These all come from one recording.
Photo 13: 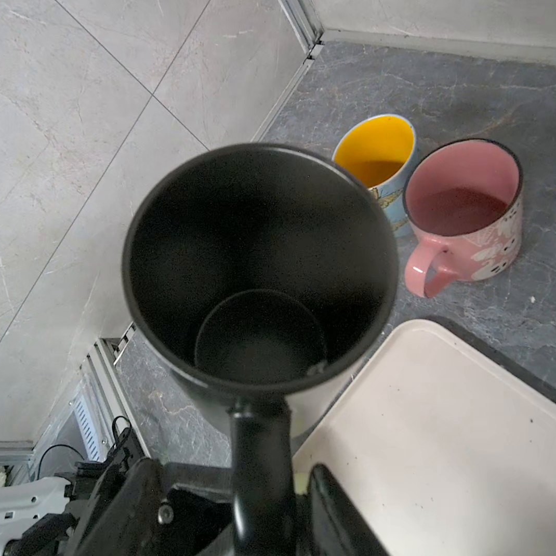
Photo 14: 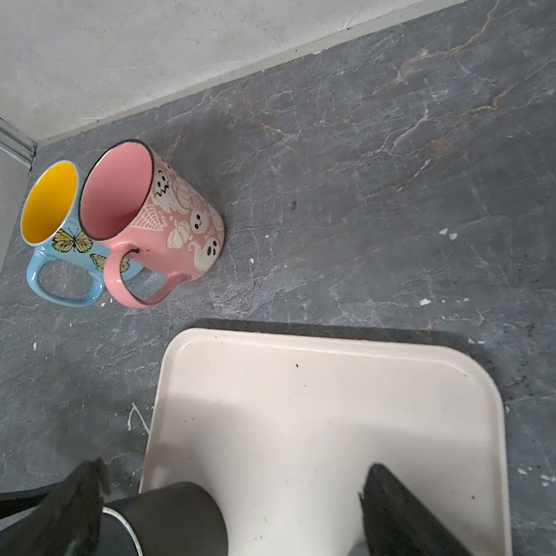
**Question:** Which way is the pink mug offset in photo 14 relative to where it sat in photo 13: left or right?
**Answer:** Left.

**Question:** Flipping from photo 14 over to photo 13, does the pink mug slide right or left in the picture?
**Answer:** Right.

